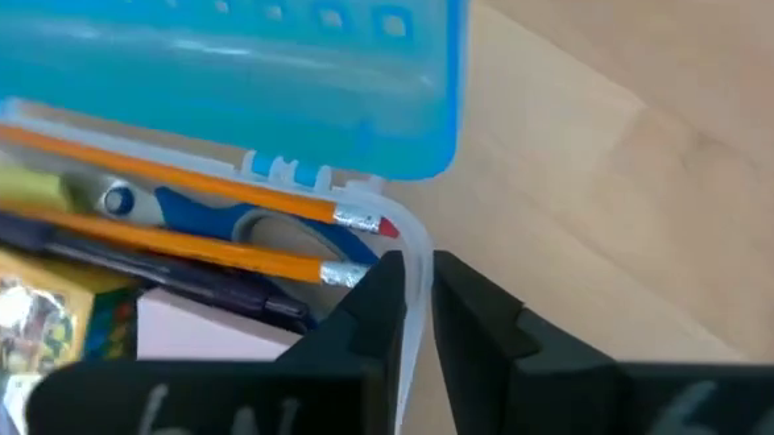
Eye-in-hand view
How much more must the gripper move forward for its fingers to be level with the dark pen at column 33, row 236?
That'd be 3.5 centimeters.
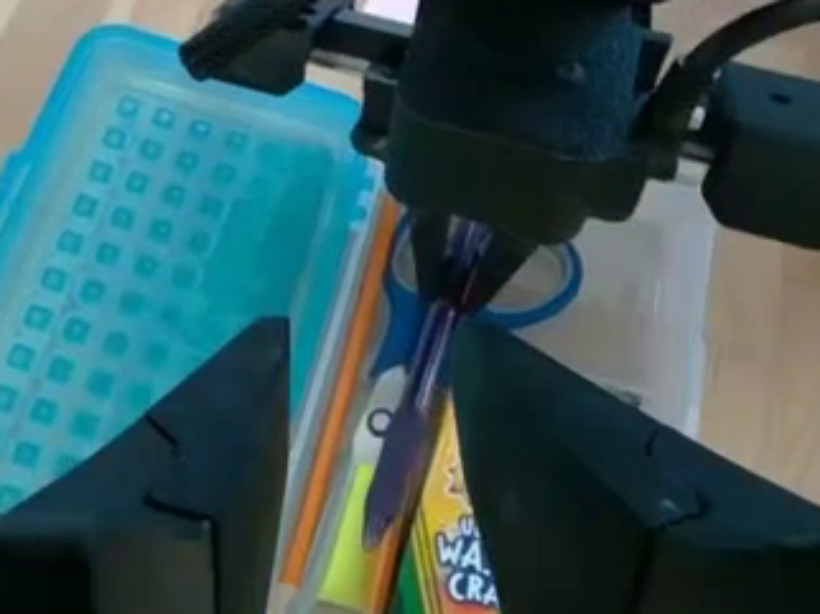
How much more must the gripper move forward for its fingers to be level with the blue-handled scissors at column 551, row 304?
That'd be 20.6 centimeters.
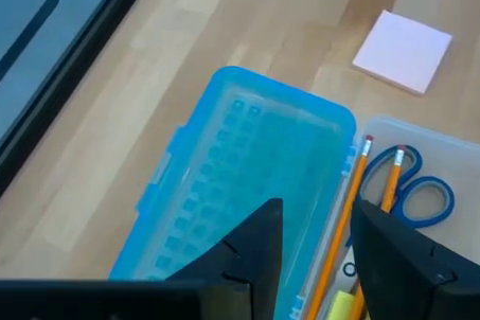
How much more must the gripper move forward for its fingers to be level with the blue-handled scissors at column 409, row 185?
That'd be 17.0 centimeters.
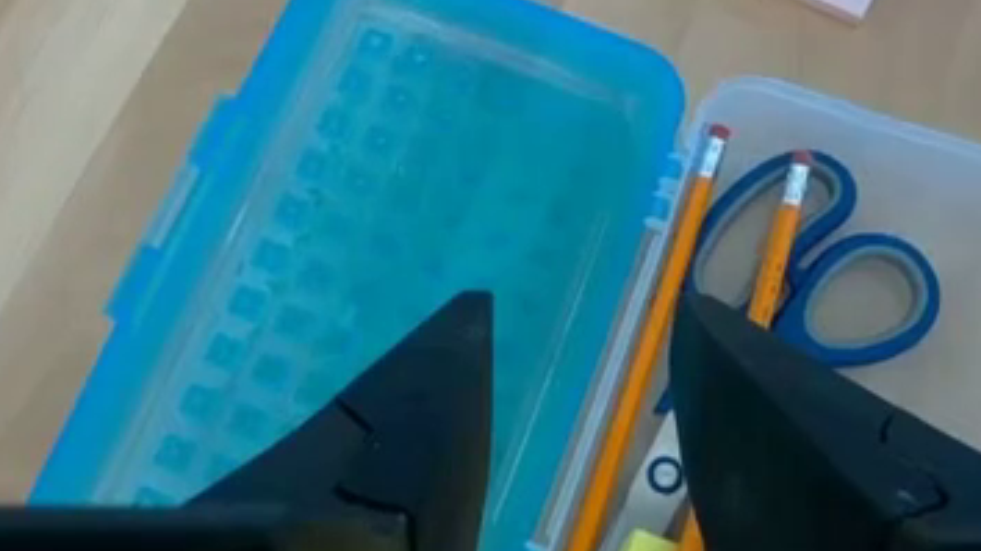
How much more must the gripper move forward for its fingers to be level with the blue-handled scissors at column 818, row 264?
That'd be 16.8 centimeters.
